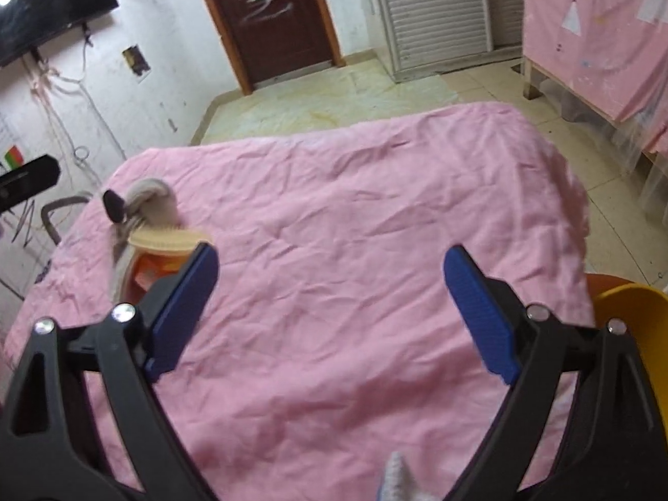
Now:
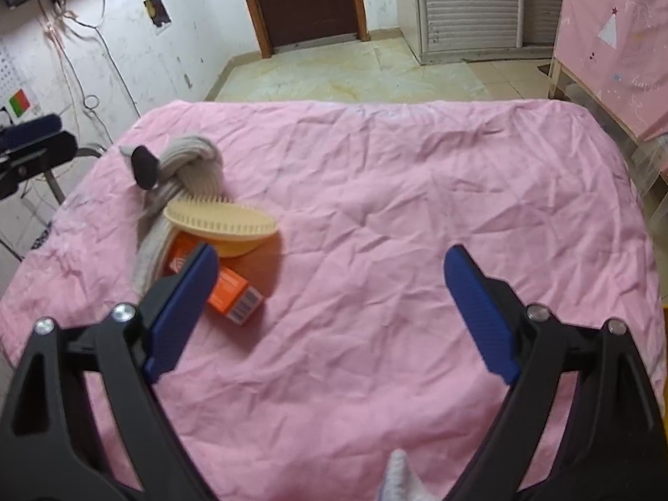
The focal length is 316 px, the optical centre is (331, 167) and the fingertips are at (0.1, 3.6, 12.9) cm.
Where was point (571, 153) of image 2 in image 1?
[475, 151]
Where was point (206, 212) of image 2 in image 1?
[164, 237]
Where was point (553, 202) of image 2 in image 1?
[447, 199]
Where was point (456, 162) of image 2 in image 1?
[361, 176]
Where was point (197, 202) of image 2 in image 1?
[157, 230]
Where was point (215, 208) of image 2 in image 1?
[171, 234]
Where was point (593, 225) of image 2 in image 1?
[491, 216]
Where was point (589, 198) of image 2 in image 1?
[487, 191]
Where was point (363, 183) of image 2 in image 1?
[282, 203]
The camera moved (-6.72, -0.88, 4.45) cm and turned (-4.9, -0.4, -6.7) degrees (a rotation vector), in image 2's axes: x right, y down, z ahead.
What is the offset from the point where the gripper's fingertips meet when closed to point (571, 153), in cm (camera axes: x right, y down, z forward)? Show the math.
In image 1: (475, 151)
Lens distortion: too large to triangulate
Estimated depth: about 19.9 cm
Right of the camera: about 19.3 cm
Down from the camera: about -1.1 cm
From the fingertips = (right, down, depth) - fingertips = (19.3, -1.1, 19.9) - (0.1, 3.6, 12.9) = (19.2, -4.7, 7.0) cm
Would closing now pinch that exact spot? no
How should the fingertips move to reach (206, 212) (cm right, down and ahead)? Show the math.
In image 1: (164, 237)
Lens distortion: too large to triangulate
Estimated depth: about 19.4 cm
Right of the camera: about -8.1 cm
Down from the camera: about 3.0 cm
From the fingertips = (right, down, depth) - fingertips = (-8.1, 3.0, 19.4) - (0.1, 3.6, 12.9) = (-8.2, -0.6, 6.5) cm
Would closing now pinch that exact spot? no
